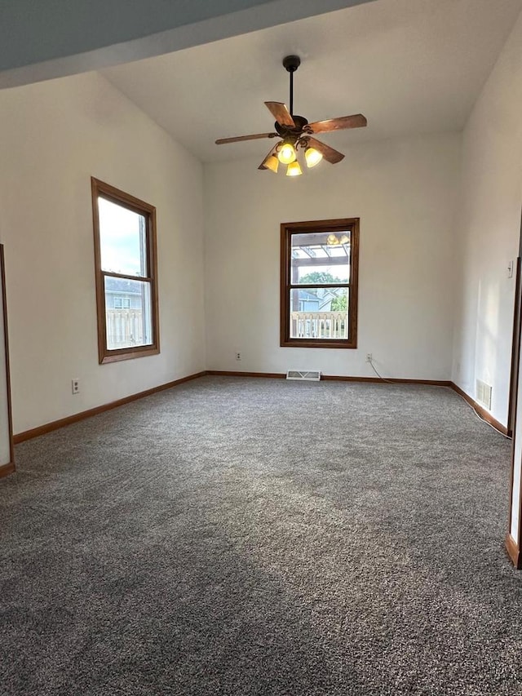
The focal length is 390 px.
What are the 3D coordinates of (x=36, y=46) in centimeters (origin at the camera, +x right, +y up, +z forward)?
(-94, 126, 162)

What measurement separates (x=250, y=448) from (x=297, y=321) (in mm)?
3175

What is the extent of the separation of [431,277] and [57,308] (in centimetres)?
432

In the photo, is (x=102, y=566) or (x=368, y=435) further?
(x=368, y=435)

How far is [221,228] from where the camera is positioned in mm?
5719

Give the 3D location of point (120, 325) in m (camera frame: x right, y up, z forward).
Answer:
(-1.49, 0.23, 4.10)

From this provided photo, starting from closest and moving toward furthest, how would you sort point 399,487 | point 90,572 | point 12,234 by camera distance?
point 90,572
point 399,487
point 12,234

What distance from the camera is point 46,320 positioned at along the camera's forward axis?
120 inches

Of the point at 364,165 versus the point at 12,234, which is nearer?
the point at 12,234

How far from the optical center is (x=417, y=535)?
1604mm

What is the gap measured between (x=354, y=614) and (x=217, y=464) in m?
1.33

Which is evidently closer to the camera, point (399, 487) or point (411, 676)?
point (411, 676)

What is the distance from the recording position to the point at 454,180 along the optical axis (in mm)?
4832

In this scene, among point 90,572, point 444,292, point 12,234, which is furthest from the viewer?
point 444,292

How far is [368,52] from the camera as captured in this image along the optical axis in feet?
10.6

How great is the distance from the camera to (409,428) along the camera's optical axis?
3.12 m

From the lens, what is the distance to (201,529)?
5.45ft

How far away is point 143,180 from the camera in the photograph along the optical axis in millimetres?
4316

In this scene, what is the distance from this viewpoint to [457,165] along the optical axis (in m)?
4.80

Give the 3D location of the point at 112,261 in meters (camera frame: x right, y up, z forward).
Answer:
(-1.52, 0.88, 3.95)

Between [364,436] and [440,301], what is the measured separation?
2.87 m

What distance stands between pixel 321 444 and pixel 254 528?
118cm

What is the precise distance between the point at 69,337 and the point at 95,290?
0.55 meters
